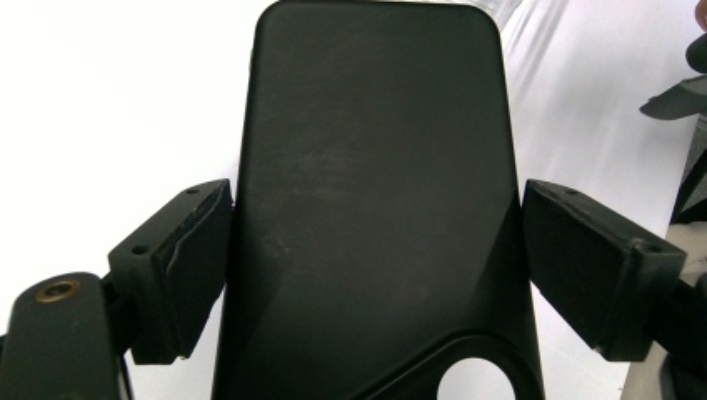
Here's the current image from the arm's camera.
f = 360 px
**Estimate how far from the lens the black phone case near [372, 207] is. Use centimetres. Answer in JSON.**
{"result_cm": 8.8}

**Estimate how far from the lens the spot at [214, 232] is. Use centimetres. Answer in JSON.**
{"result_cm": 8.1}

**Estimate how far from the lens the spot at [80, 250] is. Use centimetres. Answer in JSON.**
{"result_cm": 20.9}

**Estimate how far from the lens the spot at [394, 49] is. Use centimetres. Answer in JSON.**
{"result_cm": 10.1}

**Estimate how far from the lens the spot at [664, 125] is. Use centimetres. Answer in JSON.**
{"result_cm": 26.8}

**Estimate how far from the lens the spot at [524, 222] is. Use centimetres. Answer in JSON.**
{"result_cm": 8.7}

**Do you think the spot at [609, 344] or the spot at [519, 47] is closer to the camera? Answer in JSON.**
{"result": "spot at [609, 344]"}

